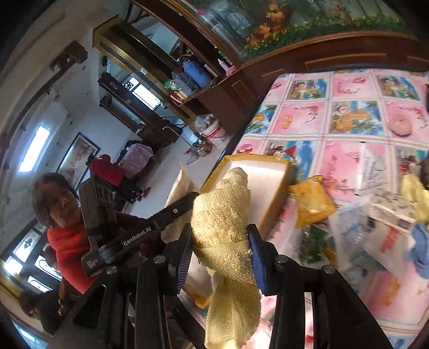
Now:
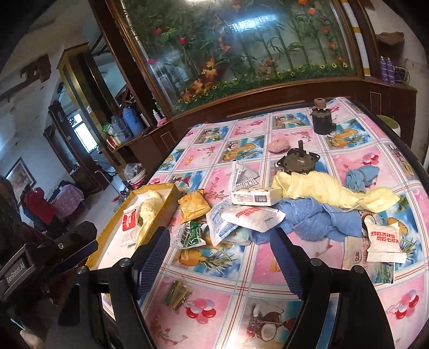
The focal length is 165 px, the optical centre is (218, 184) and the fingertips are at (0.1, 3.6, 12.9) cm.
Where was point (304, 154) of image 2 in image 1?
out of view
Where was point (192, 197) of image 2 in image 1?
[312, 190]
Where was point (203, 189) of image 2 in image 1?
[321, 174]
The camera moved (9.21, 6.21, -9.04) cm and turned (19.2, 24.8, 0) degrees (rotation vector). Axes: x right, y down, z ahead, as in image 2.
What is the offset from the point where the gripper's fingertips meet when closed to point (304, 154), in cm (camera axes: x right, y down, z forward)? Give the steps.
In image 1: out of view, so can't triangulate
Depth ~ 26.0 cm
Right of the camera ~ 15.1 cm
Down from the camera ~ -5.4 cm
Offset = (right, down, depth) - fingertips = (15.1, -5.4, 26.0) - (0.1, 3.6, 12.9) = (15.0, -9.0, 13.1) cm
Between the fingers? no
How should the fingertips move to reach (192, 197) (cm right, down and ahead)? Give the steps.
In image 1: (312, 190)
Lens distortion: large, but it has little effect on this depth
Corrected for the turn = (312, 190) rotated by (-19.2, -24.8, 0) degrees = (235, 244)
Shift in y = 244 - 197 = 47 px
Pixels from centre = 244 - 184 = 60 px
Depth = (focal length * move down - pixels from centre * move ahead) / shift = (165 * 6.21 - 60 * (-9.04)) / 47 = (1024.65 - (-542.4)) / 47 = 1567.05 / 47 = 33.3 cm
Right of the camera = (x - centre x) * depth / focal length = (192 - 218) * 33.3 / 165 = -5.2 cm
Down from the camera = (y - centre y) * depth / focal length = (197 - 184) * 33.3 / 165 = 2.6 cm
Offset = (right, down, depth) - fingertips = (-5.2, 2.6, 33.3) - (0.1, 3.6, 12.9) = (-5.3, -1.0, 20.4) cm
Between the fingers? no
